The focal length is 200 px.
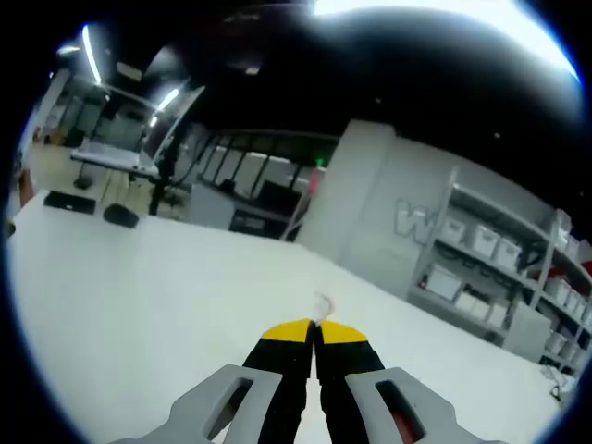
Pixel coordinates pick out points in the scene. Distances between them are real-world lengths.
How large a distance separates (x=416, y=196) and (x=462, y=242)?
0.95m

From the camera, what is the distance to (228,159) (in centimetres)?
455.1

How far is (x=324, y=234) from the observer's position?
270.5 centimetres

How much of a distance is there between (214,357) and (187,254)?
270 millimetres

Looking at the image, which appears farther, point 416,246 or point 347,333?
point 416,246

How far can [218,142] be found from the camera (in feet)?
15.26

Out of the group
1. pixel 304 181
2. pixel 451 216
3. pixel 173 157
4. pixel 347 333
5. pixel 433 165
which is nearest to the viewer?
pixel 347 333

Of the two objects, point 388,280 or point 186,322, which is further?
point 388,280

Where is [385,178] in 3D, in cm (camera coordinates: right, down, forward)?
(111.1, -75.2, 262.0)

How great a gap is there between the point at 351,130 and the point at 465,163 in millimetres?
1877

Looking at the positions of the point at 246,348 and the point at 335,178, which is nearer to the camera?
the point at 246,348

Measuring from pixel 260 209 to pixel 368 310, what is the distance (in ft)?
6.47

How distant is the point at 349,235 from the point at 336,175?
898 mm

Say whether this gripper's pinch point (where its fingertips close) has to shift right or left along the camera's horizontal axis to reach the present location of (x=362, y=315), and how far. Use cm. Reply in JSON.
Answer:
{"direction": "right", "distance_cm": 12.9}

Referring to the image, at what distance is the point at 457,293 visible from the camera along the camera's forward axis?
5.438 ft

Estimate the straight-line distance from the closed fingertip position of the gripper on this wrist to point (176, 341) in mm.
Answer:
175

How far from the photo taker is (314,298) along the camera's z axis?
18.21 inches

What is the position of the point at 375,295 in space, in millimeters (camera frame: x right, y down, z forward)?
(261, 257, 709)

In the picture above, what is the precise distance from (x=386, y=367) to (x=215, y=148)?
575.8cm

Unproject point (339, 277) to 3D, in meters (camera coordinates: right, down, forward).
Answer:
(0.121, 0.190, 0.756)

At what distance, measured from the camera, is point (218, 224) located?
1.98 meters

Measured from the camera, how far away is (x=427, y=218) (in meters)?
2.27

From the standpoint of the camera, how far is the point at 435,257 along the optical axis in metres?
2.14

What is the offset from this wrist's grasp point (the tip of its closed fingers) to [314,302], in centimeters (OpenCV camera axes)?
(0.2, 11.5, 31.0)

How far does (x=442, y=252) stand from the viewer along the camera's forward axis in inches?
82.55

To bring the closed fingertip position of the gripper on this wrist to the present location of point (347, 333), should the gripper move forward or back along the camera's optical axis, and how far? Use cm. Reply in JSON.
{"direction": "back", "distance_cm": 4.0}

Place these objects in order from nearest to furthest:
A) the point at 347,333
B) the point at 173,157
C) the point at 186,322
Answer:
1. the point at 347,333
2. the point at 186,322
3. the point at 173,157
